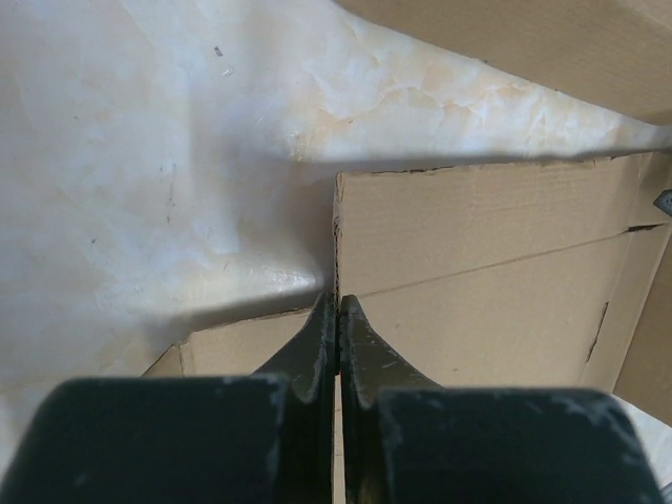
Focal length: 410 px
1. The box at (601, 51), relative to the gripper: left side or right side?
Right.
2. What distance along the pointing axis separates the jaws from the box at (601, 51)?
~9.5 centimetres.
